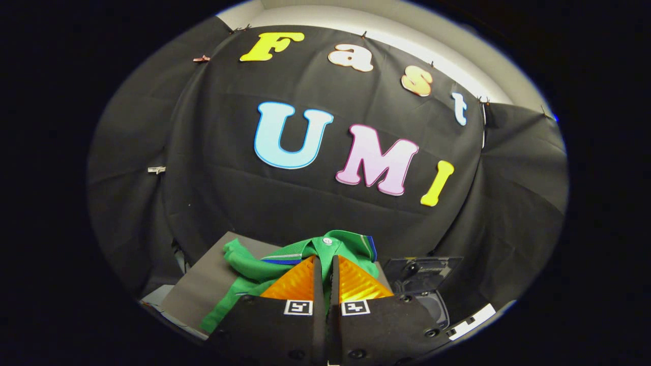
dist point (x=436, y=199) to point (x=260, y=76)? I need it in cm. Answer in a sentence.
Taking depth into account, point (x=436, y=199) and point (x=260, y=76) are 121.1 cm apart.

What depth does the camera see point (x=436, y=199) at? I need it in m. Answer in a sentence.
The estimated depth of point (x=436, y=199) from the camera is 0.867 m.

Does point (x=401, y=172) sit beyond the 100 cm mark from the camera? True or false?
False.

